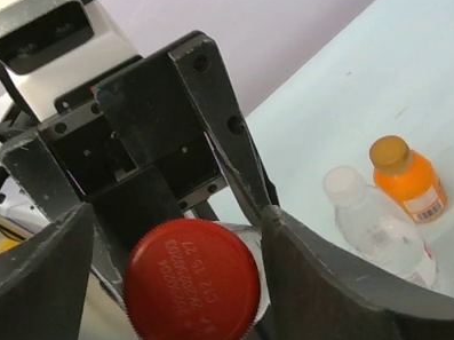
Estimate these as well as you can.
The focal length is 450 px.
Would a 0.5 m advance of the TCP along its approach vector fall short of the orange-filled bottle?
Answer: No.
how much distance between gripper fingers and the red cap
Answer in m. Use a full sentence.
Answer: Measured at the fingertips, my distance to the red cap is 0.031 m.
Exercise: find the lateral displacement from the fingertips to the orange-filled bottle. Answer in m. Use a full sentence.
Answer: In the left-right direction, the orange-filled bottle is displaced from the claw by 0.251 m to the right.
